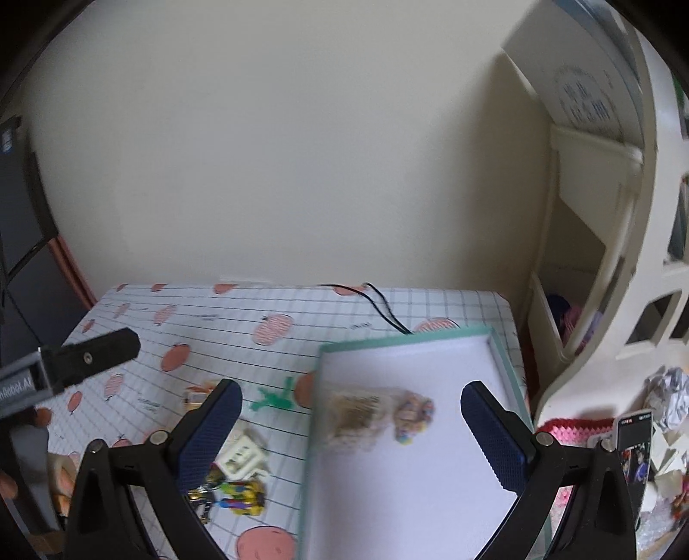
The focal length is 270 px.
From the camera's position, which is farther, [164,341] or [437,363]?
[164,341]

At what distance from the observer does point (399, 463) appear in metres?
0.23

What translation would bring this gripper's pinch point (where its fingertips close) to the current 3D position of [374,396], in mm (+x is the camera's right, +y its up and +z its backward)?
(27, -63, -141)

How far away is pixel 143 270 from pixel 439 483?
1.03m

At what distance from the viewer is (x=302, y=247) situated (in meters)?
0.53

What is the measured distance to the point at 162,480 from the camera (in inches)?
1.69

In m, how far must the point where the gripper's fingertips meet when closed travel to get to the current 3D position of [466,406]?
0.06

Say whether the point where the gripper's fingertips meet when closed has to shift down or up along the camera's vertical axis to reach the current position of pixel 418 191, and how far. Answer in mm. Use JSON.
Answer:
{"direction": "up", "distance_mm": 220}

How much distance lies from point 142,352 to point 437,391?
55.2 cm

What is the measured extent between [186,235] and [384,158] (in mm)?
528

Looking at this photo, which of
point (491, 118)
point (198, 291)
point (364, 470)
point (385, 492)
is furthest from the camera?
point (198, 291)

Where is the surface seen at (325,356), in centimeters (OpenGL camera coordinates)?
(-3.0, -7.0, -33.8)

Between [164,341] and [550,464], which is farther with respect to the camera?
[164,341]

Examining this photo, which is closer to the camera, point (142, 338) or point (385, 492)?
point (385, 492)

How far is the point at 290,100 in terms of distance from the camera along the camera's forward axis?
33.7 centimetres

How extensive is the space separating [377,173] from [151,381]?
1.741ft

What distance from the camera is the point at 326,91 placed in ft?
1.05

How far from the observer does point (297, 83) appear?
1.032ft

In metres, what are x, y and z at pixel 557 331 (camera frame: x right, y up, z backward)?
(0.299, -0.041, -0.293)

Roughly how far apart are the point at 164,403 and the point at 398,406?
351 millimetres

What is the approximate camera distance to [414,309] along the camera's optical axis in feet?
1.31

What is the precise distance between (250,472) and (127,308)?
65.8 cm

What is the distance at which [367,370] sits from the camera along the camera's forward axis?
324 millimetres

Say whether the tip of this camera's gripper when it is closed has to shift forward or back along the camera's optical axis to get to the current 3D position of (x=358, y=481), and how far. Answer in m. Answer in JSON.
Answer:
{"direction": "forward", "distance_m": 0.092}

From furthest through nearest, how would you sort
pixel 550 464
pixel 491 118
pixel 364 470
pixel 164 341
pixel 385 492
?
pixel 164 341 → pixel 491 118 → pixel 364 470 → pixel 385 492 → pixel 550 464

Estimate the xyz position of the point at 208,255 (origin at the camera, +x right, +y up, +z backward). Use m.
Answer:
(-0.362, 0.123, -0.609)

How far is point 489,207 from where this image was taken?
37.8cm
